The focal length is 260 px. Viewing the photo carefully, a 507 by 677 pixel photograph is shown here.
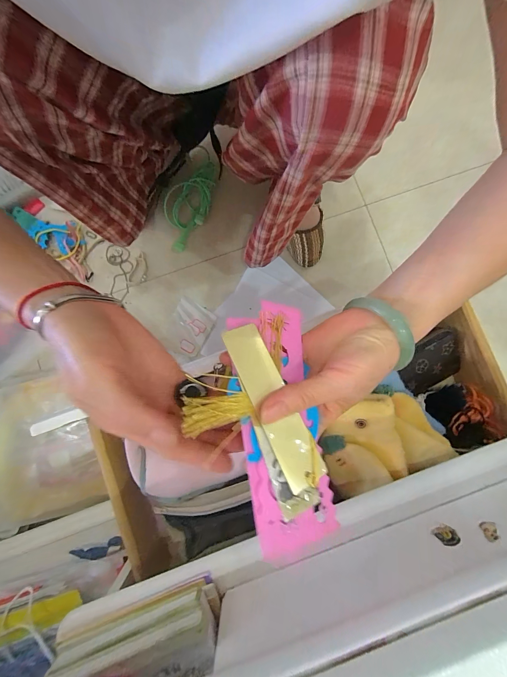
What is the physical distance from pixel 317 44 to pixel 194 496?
1.326 feet

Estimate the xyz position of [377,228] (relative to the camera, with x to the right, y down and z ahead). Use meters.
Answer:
(0.283, -0.253, 0.588)

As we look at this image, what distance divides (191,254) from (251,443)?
49.7cm

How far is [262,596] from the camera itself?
8.80 inches

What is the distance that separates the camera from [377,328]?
0.618 ft

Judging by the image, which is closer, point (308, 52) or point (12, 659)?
point (308, 52)

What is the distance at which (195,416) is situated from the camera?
0.561 ft

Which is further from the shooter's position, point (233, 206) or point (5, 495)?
point (233, 206)

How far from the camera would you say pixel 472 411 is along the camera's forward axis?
0.346 meters

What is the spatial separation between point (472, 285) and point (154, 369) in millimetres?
258

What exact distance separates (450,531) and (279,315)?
0.753 feet

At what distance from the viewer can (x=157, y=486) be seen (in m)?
0.303

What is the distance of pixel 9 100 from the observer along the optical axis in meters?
0.200

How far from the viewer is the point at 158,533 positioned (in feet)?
1.156

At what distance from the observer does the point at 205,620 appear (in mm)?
199

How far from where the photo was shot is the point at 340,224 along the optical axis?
587 mm

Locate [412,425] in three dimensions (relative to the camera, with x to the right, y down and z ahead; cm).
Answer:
(17.9, 9.8, 29.0)

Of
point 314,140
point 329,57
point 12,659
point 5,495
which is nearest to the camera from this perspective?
point 329,57

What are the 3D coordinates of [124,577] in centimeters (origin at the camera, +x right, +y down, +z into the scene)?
(-15.4, 28.5, 30.8)

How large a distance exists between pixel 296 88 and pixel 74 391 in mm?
243

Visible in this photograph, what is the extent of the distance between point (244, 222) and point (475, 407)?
0.538 metres

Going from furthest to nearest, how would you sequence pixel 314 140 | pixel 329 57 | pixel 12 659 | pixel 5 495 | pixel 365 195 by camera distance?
pixel 365 195 → pixel 5 495 → pixel 12 659 → pixel 314 140 → pixel 329 57

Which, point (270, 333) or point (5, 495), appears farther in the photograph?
point (5, 495)
